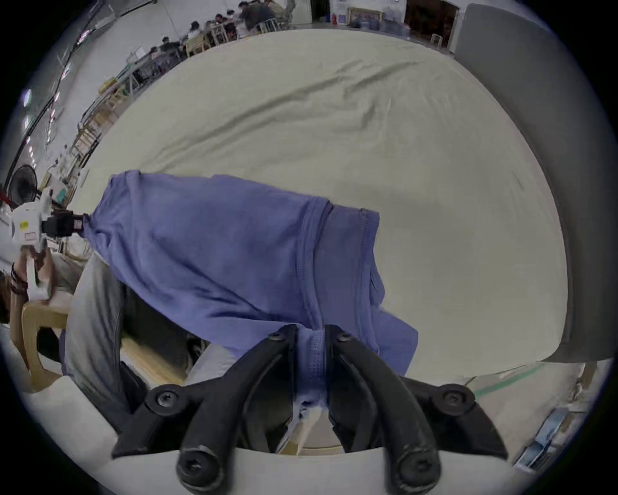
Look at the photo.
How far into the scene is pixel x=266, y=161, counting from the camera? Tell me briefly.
The camera sees pixel x=266, y=161 at a depth of 20.0 cm.
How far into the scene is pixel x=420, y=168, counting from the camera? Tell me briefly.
The camera sees pixel x=420, y=168 at a depth of 18.4 cm.
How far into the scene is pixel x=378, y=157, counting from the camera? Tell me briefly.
The camera sees pixel x=378, y=157 at a depth of 19.1 cm.
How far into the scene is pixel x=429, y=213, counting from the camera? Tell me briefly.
The camera sees pixel x=429, y=213 at a depth of 16.7 cm.
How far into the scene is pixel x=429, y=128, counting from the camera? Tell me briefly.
The camera sees pixel x=429, y=128 at a depth of 20.5 cm.
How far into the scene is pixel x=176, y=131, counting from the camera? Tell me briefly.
The camera sees pixel x=176, y=131 at a depth of 25.6 cm.
